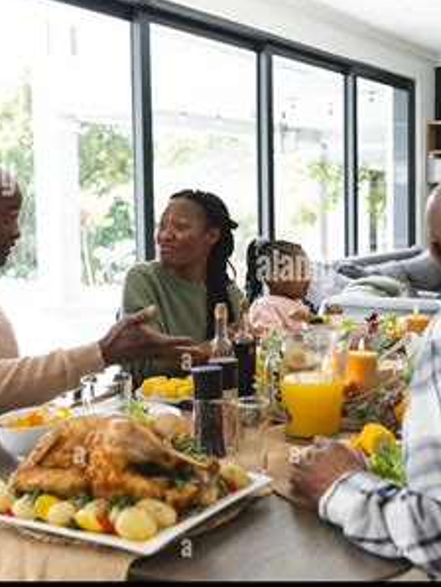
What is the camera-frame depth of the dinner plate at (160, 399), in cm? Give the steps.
Edges: (136, 395), (191, 401)
True size across the view ≈ 12.6 cm
Apparent size = √((191 - 136)² + (401 - 395)²) = 55 px
Focal length ≈ 840 px
Distance from the camera = focal length · true size / apparent size = 840 · 12.6 / 55 = 192.4 cm
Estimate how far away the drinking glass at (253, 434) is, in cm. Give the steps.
Edges: (253, 397), (253, 470)
True size across the view ≈ 14.1 cm
Apparent size = 470 - 397 = 73 px
Distance from the camera = focal length · true size / apparent size = 840 · 14.1 / 73 = 162.2 cm
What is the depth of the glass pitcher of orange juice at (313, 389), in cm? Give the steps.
Edges: (316, 324), (308, 440)
True size across the view ≈ 23.8 cm
Apparent size = √((316 - 308)² + (440 - 324)²) = 116 px
Distance from the camera = focal length · true size / apparent size = 840 · 23.8 / 116 = 172.3 cm
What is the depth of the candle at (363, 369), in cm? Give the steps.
Edges: (362, 344), (359, 394)
True size across the view ≈ 11.0 cm
Apparent size = √((362 - 359)² + (394 - 344)²) = 50 px
Distance from the camera = focal length · true size / apparent size = 840 · 11.0 / 50 = 184.8 cm
